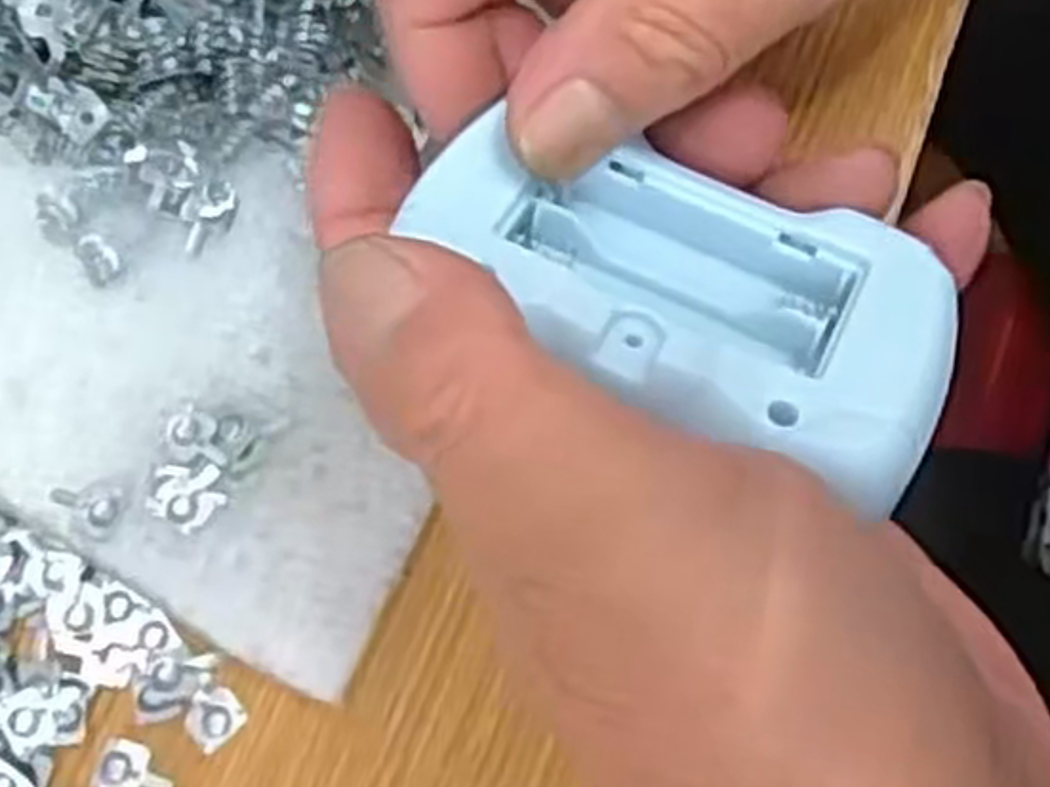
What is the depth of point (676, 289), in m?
0.202
